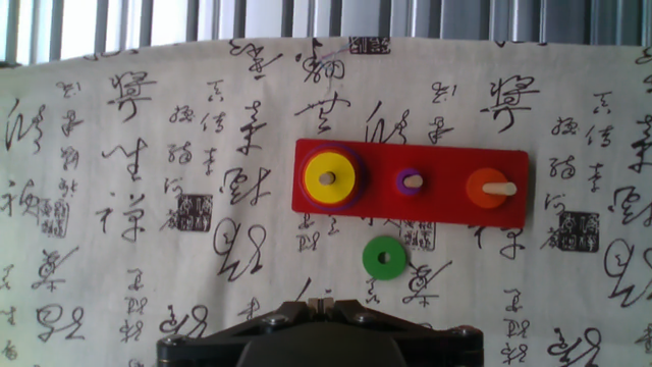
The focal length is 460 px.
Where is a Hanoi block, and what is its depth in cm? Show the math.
Position in the image: (370, 179)
Endpoints: (293, 175), (527, 190)
Size in the image = sqrt((527 - 293)^2 + (190 - 175)^2) = 234 px
Actual size ≈ 17.9 cm
Depth = focal length * actual size / size in the image = 460 * 17.9 / 234 = 35.2 cm
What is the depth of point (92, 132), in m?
0.390
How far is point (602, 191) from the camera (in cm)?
35.8
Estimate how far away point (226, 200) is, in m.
0.377
